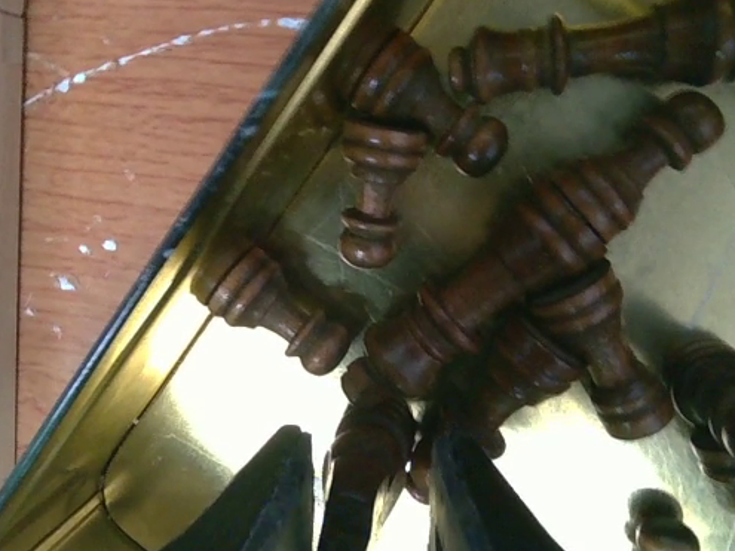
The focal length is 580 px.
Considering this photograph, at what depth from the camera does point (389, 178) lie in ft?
0.34

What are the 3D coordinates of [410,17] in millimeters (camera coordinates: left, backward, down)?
(-8, -106, -48)

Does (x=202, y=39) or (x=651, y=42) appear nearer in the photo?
(x=651, y=42)

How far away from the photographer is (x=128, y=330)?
0.260 ft

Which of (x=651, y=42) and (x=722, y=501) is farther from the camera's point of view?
(x=722, y=501)

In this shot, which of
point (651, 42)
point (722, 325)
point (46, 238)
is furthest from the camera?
point (46, 238)

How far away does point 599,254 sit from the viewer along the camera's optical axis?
3.87 inches

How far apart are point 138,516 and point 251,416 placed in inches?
1.59

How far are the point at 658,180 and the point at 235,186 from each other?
79 mm

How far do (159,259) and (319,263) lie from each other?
0.173 ft

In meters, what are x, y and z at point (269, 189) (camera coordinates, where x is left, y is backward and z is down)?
(0.019, -0.114, -0.017)

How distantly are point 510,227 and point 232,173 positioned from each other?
0.172 ft

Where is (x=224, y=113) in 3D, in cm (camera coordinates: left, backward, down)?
(3.0, -12.1, -3.4)

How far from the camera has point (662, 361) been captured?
4.48 inches

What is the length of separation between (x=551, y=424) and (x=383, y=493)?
4.2cm

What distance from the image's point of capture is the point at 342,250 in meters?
0.11

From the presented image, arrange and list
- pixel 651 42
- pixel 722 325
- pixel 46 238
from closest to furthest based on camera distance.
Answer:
pixel 651 42, pixel 722 325, pixel 46 238

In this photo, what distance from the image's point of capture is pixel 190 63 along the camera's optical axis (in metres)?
0.12

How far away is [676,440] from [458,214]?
64mm

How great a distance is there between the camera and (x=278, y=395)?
129mm

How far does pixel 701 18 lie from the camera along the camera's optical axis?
8.7 cm

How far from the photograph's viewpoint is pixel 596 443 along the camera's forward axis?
0.12 meters

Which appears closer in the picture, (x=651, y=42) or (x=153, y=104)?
(x=651, y=42)
